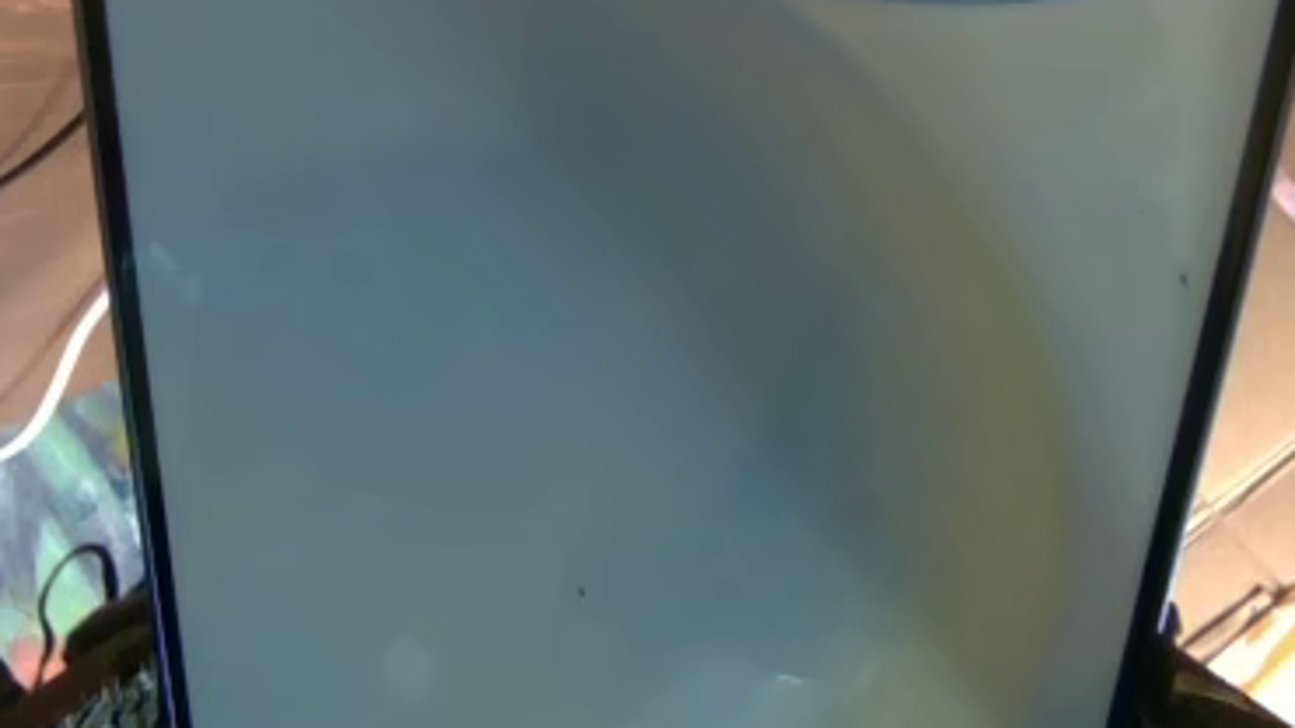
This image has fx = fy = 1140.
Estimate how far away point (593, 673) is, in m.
0.085
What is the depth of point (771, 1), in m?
0.069
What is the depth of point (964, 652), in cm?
8.3
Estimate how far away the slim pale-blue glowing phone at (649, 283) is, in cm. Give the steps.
Actual size ≈ 7.4 cm
Edges: (110, 283), (1244, 283)
Size in pixels = 1244 − 110 = 1134 px
Depth = focal length × actual size ÷ size in pixels = 1140 × 7.4 ÷ 1134 = 7.4 cm
